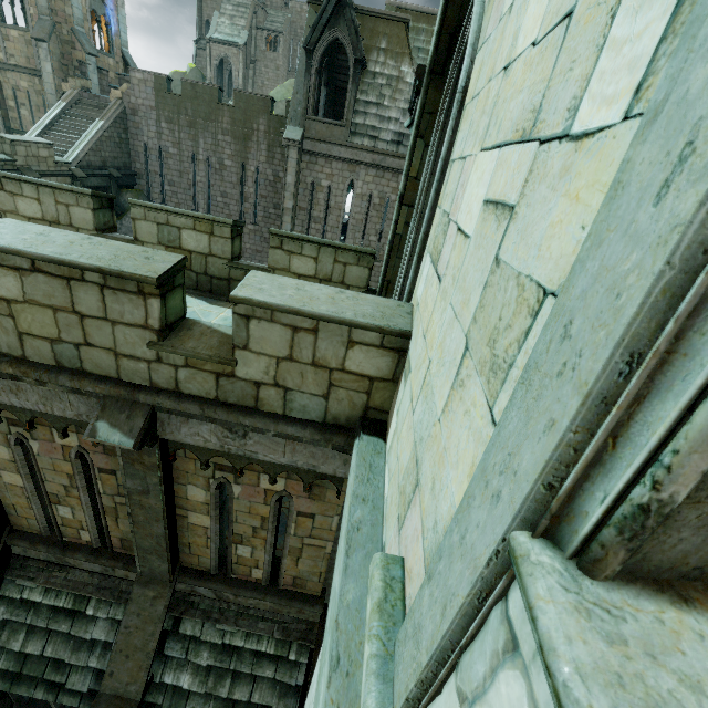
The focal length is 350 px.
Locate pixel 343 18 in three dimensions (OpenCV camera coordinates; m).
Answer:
(-0.48, -15.49, 16.33)

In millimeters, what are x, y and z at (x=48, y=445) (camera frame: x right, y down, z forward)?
(-4712, 1406, 5453)

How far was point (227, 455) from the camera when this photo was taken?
200 inches

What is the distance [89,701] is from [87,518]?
11.4 feet

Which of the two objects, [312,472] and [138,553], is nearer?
[312,472]

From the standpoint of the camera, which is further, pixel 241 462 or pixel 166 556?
pixel 166 556

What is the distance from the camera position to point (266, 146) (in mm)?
22156

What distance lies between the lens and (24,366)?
4.32 metres

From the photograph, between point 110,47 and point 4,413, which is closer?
point 4,413

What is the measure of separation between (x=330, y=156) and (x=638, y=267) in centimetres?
2108

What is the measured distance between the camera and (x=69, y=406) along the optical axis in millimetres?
4703

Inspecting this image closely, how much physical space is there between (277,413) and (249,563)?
3.66 m

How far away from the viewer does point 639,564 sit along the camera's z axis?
750 mm

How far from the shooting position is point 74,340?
13.8 feet

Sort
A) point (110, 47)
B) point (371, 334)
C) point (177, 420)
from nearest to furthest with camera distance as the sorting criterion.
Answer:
point (371, 334)
point (177, 420)
point (110, 47)

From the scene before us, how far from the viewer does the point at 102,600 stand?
6.78 metres

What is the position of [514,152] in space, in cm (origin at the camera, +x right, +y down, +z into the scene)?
(75, -94, 164)

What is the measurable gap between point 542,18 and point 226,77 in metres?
61.7

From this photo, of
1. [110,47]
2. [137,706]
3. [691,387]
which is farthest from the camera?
[110,47]

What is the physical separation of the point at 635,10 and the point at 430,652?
1980 mm

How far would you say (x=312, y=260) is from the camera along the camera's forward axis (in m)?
6.91

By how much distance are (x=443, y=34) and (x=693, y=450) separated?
651cm

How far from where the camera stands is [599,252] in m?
0.75
